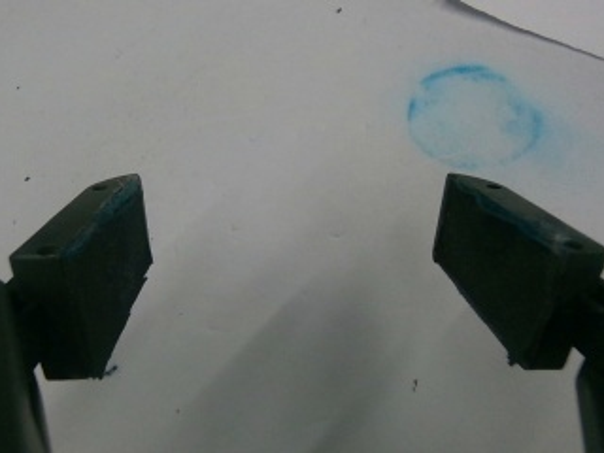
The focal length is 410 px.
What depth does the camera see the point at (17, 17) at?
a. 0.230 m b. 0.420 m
a

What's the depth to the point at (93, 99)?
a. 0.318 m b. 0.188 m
b

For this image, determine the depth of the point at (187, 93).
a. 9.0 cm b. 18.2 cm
b

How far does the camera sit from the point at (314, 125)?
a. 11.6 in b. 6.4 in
b

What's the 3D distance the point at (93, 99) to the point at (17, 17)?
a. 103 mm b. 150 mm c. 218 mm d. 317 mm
a

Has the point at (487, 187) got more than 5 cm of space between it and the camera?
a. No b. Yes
b

